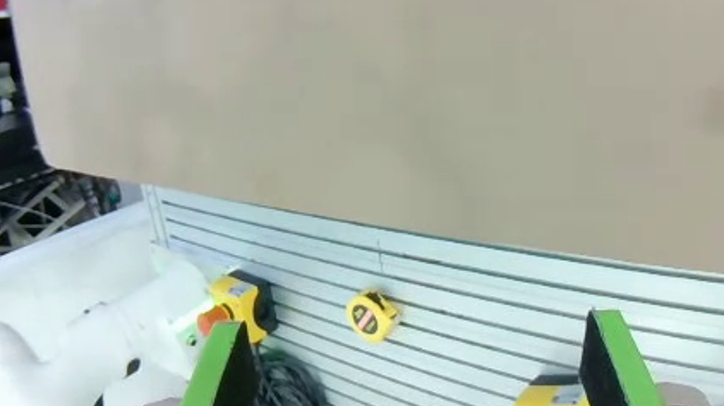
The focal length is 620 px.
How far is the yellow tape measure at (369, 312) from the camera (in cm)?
71.2
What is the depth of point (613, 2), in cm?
32.7
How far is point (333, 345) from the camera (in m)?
0.803
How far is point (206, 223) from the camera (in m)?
0.903
